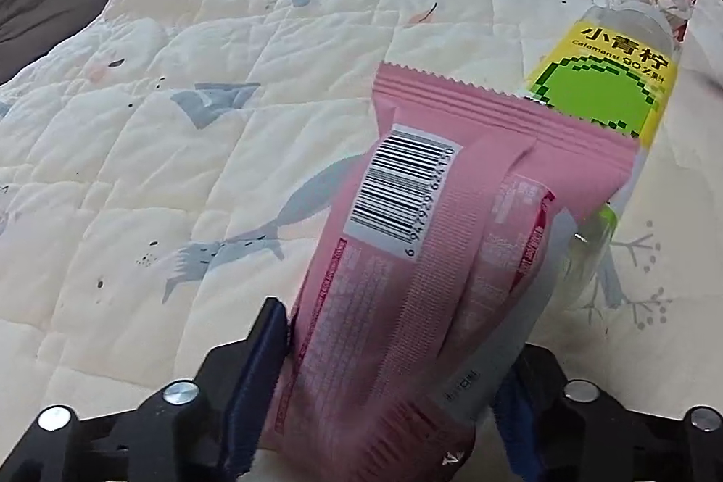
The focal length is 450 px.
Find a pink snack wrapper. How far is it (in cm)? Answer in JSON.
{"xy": [436, 254], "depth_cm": 9.7}
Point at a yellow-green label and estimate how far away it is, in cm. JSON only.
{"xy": [610, 80], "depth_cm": 14.3}
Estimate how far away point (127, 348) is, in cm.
14.7
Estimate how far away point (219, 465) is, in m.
0.062
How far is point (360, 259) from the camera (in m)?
0.103
